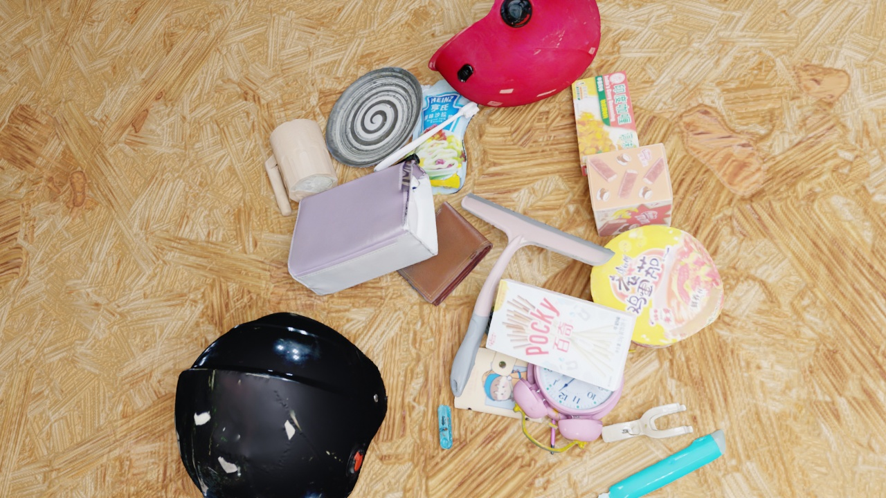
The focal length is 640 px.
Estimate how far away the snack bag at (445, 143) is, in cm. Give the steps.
Edges: (445, 80), (436, 194)
Real span ~ 17.2 cm
Span in pixels = sqrt((445 - 436)**2 + (194 - 80)**2) = 114 px
Depth = focal length * real span / span in pixels = 640 * 17.2 / 114 = 96.6 cm
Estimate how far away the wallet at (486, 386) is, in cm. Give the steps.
Edges: (453, 405), (520, 417)
Real span ~ 8.7 cm
Span in pixels = sqrt((520 - 453)**2 + (417 - 405)**2) = 68 px
Depth = focal length * real span / span in pixels = 640 * 8.7 / 68 = 81.9 cm
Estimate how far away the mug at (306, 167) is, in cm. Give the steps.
Edges: (284, 122), (309, 196)
Real span ~ 12.2 cm
Span in pixels = sqrt((309 - 284)**2 + (196 - 122)**2) = 78 px
Depth = focal length * real span / span in pixels = 640 * 12.2 / 78 = 100.1 cm
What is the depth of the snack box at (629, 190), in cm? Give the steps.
Edges: (622, 149), (636, 227)
Real span ~ 10.1 cm
Span in pixels = sqrt((636 - 622)**2 + (227 - 149)**2) = 79 px
Depth = focal length * real span / span in pixels = 640 * 10.1 / 79 = 81.8 cm
